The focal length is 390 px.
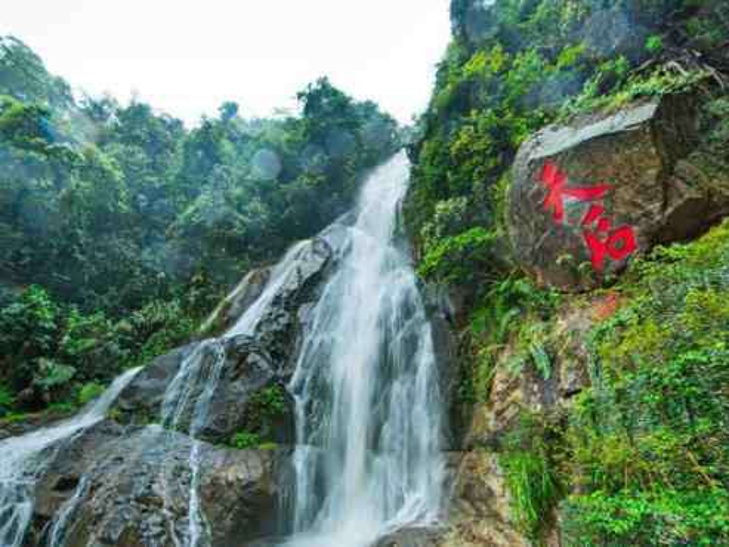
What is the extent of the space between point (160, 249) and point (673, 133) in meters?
16.1

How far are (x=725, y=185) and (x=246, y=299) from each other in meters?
10.7

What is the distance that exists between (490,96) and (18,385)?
1362 cm

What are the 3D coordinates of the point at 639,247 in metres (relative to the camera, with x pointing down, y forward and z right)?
(-0.31, 4.83, 3.32)

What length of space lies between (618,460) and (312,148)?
52.8ft

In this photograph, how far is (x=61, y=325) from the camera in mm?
11165

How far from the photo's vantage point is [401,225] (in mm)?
12143

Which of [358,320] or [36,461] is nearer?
[36,461]

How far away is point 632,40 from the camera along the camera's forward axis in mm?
6511

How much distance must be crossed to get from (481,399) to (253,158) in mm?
15170

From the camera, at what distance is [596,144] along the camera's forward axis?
5213 mm

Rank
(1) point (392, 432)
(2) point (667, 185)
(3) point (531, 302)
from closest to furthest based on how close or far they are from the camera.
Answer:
(2) point (667, 185)
(3) point (531, 302)
(1) point (392, 432)

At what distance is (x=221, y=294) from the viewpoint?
547 inches

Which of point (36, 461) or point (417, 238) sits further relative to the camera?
point (417, 238)

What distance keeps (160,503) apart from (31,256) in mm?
12437

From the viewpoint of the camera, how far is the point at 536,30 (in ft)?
30.9

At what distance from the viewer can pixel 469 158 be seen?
27.1 feet

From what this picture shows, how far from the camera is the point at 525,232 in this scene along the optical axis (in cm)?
605

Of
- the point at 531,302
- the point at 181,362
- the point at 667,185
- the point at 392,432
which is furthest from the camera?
the point at 181,362

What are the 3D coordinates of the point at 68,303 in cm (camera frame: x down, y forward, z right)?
(106, 1313, -1036)

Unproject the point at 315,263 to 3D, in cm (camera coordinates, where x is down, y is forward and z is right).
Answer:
(-28, 1129, -145)

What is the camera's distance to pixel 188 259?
15.0m

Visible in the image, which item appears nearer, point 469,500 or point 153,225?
point 469,500
